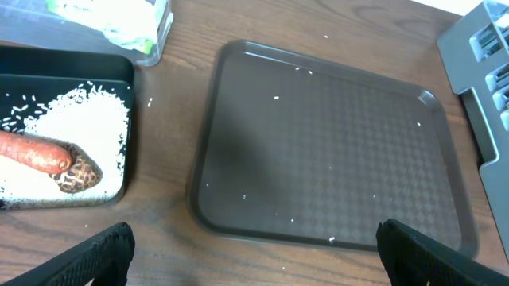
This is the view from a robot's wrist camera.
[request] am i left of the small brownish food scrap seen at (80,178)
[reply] no
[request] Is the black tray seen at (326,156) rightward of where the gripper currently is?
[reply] yes
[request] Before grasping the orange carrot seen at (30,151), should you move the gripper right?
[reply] no
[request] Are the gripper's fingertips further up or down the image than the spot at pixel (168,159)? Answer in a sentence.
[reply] The gripper's fingertips are further down in the image.
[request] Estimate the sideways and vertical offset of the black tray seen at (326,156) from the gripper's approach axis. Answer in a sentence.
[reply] The sideways and vertical offset from the gripper's axis to the black tray seen at (326,156) is 10 centimetres to the right and 11 centimetres down.
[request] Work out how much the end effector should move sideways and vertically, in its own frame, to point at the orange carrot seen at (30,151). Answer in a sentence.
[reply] Aligning the claw with the orange carrot seen at (30,151) in the gripper frame takes 21 centimetres to the left and 4 centimetres down.
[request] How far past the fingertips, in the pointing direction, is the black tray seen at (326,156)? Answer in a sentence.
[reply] The gripper's remaining advance to be level with the black tray seen at (326,156) is 26 centimetres.
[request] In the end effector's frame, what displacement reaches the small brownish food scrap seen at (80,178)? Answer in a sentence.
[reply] Using the gripper's own axes, the move from the fingertips to the small brownish food scrap seen at (80,178) is 18 centimetres to the left, 8 centimetres down and 15 centimetres forward.
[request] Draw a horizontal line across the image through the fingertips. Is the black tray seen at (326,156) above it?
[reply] Yes.
